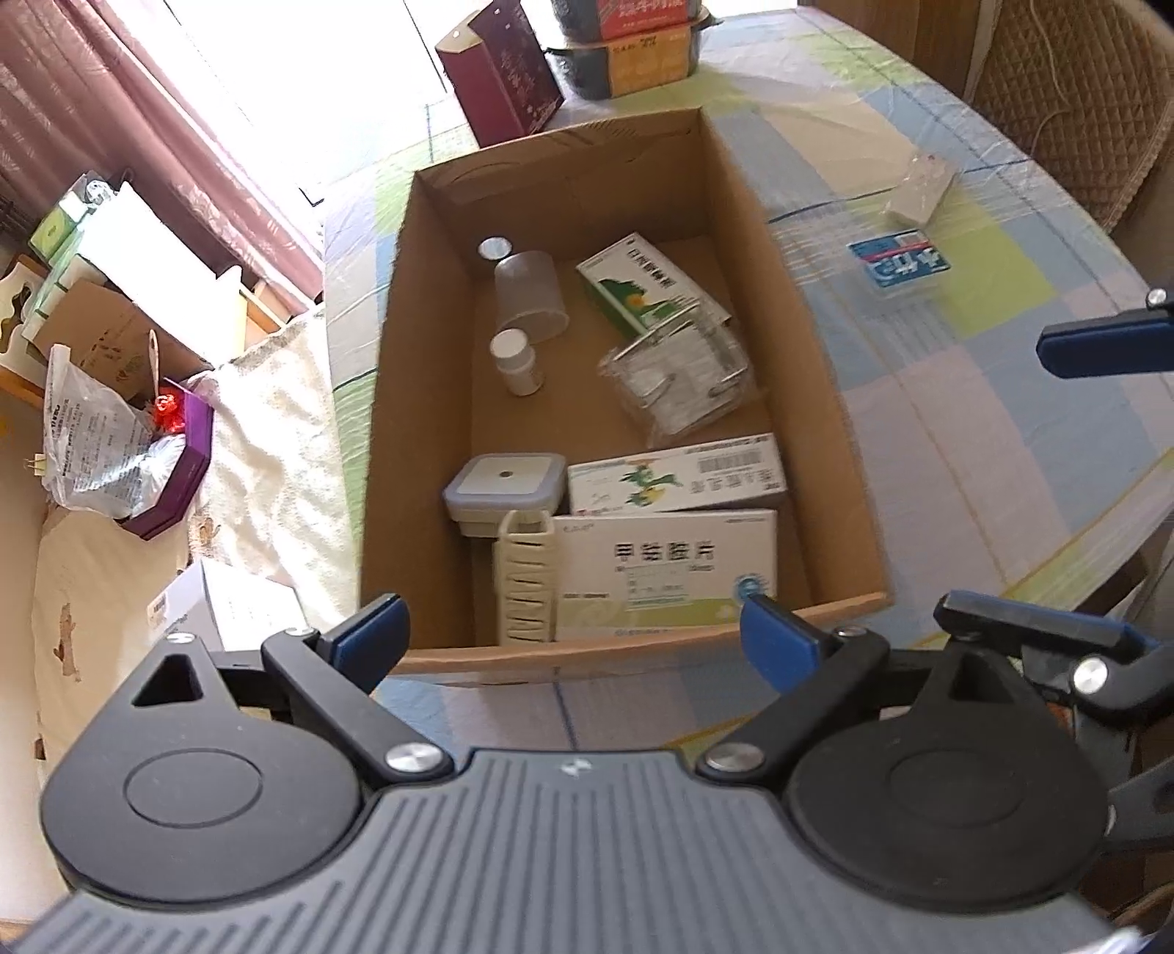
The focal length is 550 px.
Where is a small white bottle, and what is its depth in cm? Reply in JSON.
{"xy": [511, 349], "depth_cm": 35.1}
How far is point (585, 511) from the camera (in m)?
0.316
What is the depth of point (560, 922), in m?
0.035
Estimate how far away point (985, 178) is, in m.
0.386
